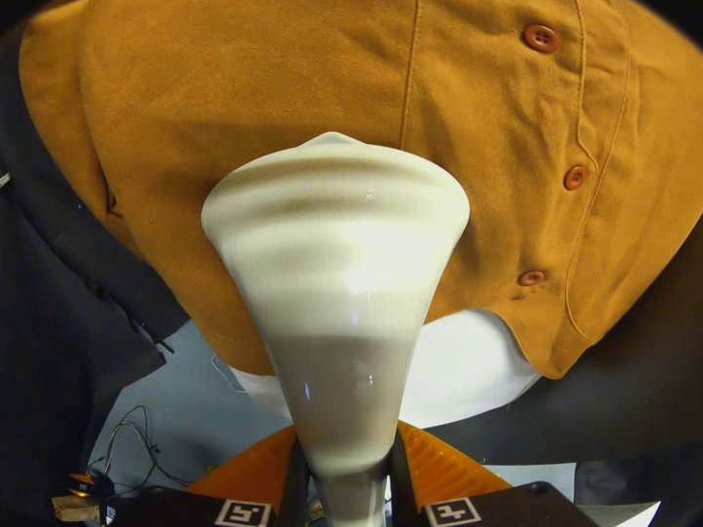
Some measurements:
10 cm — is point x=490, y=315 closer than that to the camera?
no

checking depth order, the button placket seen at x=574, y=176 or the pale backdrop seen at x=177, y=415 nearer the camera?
the button placket

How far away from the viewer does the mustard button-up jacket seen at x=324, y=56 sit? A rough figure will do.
10 cm

